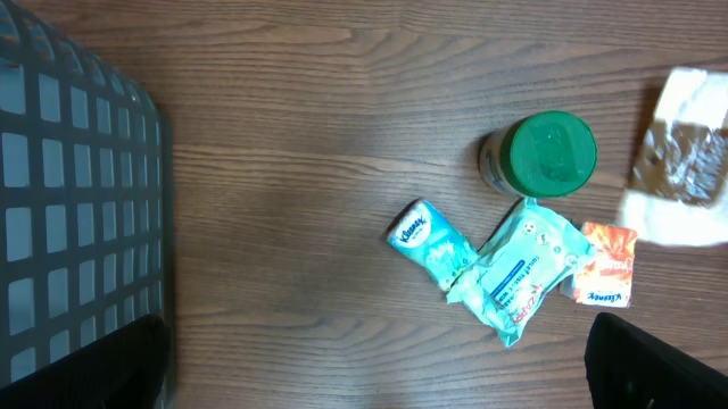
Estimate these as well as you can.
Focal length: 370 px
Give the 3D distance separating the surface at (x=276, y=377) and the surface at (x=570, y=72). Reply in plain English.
roughly 41.8 cm
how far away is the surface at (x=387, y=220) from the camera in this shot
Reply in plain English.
Approximately 36.3 cm.
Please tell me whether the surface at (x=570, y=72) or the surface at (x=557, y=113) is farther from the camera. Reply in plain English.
The surface at (x=570, y=72).
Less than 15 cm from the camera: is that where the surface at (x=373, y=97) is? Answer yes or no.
No.
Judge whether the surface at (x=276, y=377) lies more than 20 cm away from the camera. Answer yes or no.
Yes.
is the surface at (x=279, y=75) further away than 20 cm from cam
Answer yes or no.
Yes.
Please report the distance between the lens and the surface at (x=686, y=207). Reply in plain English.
Close to 35.1 cm.
